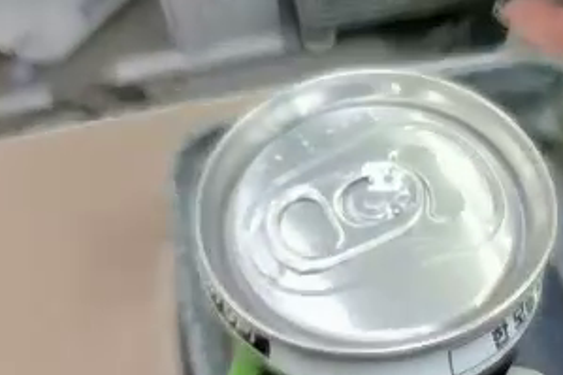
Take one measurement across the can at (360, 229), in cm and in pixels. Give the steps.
Actual size ≈ 5.5 cm
Edges: (198, 189), (542, 275)
Apparent size = √((542 - 198)² + (275 - 189)²) = 355 px
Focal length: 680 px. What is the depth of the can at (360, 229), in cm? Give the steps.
Distance from the camera = focal length · actual size / apparent size = 680 · 5.5 / 355 = 10.5 cm
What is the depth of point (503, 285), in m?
0.096
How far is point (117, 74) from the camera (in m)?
1.658
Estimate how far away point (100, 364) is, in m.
0.345
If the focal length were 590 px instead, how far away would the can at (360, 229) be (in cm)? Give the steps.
Distance from the camera = focal length · actual size / apparent size = 590 · 5.5 / 355 = 9.1 cm
